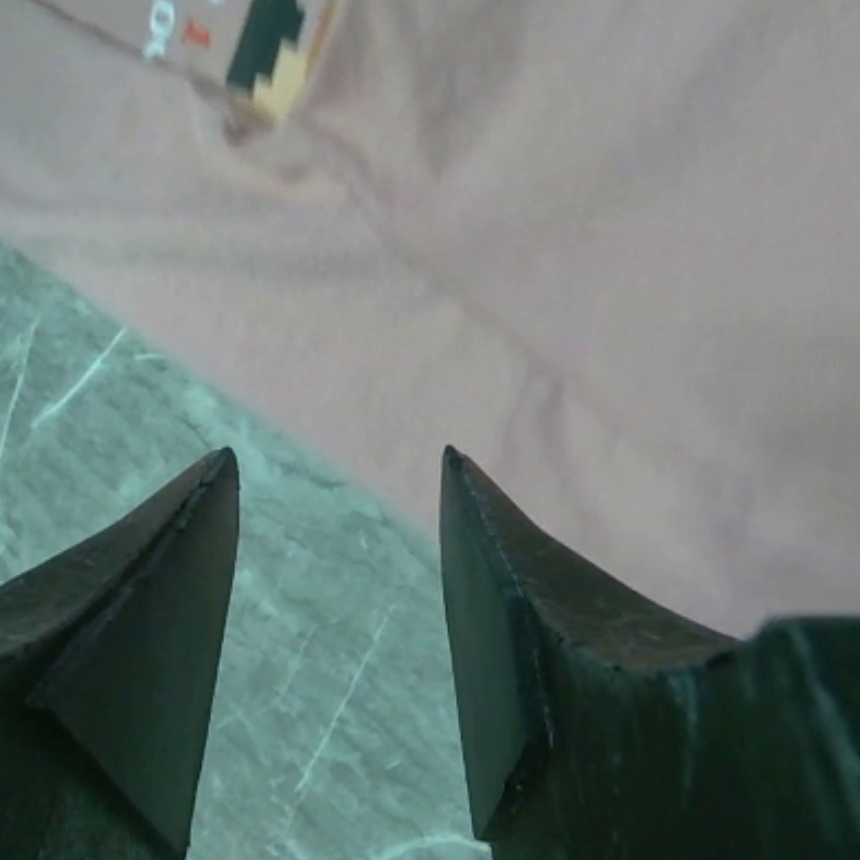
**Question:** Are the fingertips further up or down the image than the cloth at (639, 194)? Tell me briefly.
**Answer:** In the image, the fingertips appear further down.

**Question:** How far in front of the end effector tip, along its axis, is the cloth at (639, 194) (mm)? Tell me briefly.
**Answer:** Approx. 100 mm.

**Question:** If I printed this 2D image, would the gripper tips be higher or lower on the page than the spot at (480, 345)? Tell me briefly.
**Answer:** In the 2D image, the gripper tips appear lower than the spot at (480, 345).

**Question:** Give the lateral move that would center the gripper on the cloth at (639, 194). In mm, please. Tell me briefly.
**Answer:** 77 mm to the right or so.

